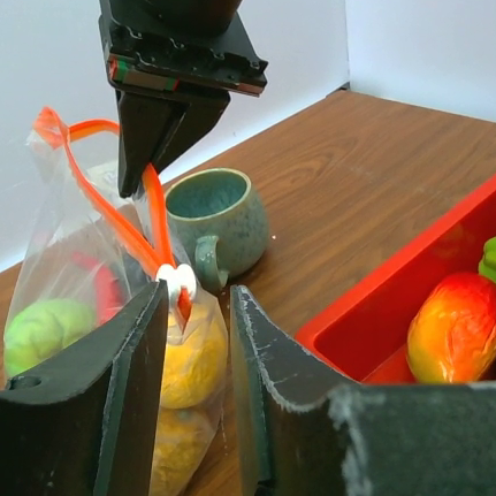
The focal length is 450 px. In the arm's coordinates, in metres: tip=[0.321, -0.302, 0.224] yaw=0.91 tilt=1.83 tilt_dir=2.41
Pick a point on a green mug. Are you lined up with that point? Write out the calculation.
Green mug: pixel (218, 216)
Where the gripper would land if lowered vertically: below the image
Error right in the image ~ -0.020 m
Error up in the image ~ 0.235 m
Image right, in the arm's axes = (cos(yaw), sin(yaw)) = (cos(0.91), sin(0.91)) = (0.614, 0.790)
Image up, in the arm's axes = (-sin(yaw), cos(yaw)) = (-0.790, 0.614)
Move = error right * image right + error up * image up = -0.020 * (0.614, 0.790) + 0.235 * (-0.790, 0.614) = (-0.198, 0.128) m
Goal = tip + move = (0.321, -0.302) + (-0.198, 0.128) = (0.123, -0.174) m
Distance to move = sqrt((-0.198)**2 + 0.128**2) = 0.236 m
Lined up (within 0.02 m)? 0.236 >= 0.02, so no
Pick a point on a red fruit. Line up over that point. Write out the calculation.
Red fruit: pixel (458, 332)
Where the gripper would land if lowered vertically: below the image
Error right in the image ~ 0.131 m
Error up in the image ~ 0.092 m
Image right, in the arm's axes = (cos(yaw), sin(yaw)) = (cos(0.91), sin(0.91)) = (0.614, 0.790)
Image up, in the arm's axes = (-sin(yaw), cos(yaw)) = (-0.790, 0.614)
Move = error right * image right + error up * image up = 0.131 * (0.614, 0.790) + 0.092 * (-0.790, 0.614) = (0.008, 0.160) m
Goal = tip + move = (0.321, -0.302) + (0.008, 0.160) = (0.329, -0.142) m
Distance to move = sqrt(0.008**2 + 0.160**2) = 0.160 m
Lined up already (within 0.02 m)? 0.160 >= 0.02, so no
